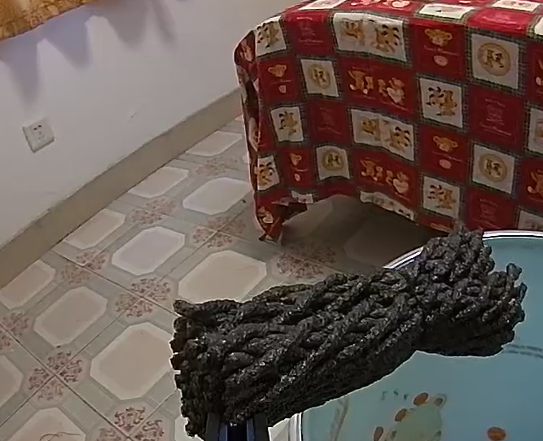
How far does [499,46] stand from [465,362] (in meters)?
0.56

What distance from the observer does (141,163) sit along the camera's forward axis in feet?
5.83

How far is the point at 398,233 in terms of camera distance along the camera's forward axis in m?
1.23

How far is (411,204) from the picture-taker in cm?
97.8

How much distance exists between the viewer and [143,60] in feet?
5.55

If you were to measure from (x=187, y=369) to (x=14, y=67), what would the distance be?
150.5cm

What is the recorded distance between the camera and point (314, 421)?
0.21m

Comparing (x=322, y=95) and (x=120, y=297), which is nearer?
(x=322, y=95)

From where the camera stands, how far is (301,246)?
1.27 meters

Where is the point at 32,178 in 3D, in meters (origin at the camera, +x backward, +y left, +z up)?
(-1.464, 0.747, 0.154)

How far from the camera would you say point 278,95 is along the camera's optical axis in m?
1.03

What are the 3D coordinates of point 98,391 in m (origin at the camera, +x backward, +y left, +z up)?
(-1.010, 0.382, -0.370)

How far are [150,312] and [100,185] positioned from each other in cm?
65.5

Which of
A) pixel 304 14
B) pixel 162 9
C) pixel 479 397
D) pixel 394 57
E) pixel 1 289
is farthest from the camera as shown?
pixel 162 9

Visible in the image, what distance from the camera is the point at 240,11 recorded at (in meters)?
1.99

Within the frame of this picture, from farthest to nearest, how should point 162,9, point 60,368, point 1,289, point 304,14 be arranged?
point 162,9
point 1,289
point 60,368
point 304,14

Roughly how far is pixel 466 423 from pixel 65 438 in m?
0.87

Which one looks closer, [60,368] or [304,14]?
[304,14]

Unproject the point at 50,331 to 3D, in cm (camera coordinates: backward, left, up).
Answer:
(-120.9, 58.1, -28.0)

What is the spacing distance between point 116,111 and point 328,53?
989 millimetres

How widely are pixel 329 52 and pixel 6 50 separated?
3.219ft

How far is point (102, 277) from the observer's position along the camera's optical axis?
1354 millimetres

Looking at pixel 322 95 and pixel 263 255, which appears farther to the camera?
pixel 263 255
